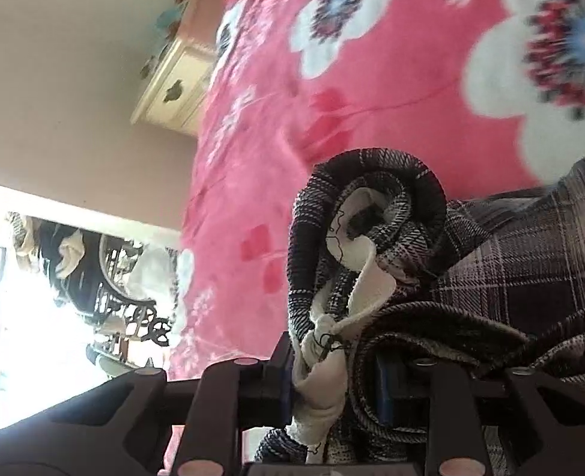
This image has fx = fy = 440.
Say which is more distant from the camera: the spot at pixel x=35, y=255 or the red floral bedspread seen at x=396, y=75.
The spot at pixel x=35, y=255 is the farther one.
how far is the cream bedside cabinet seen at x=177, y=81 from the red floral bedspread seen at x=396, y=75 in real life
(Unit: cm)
I'd say 113 cm.
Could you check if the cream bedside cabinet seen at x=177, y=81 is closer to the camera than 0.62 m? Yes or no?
No
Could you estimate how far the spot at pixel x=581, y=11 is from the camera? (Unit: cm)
That's 25 cm.
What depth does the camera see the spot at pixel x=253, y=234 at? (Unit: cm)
62 cm.
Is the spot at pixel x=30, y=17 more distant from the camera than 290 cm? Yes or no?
No
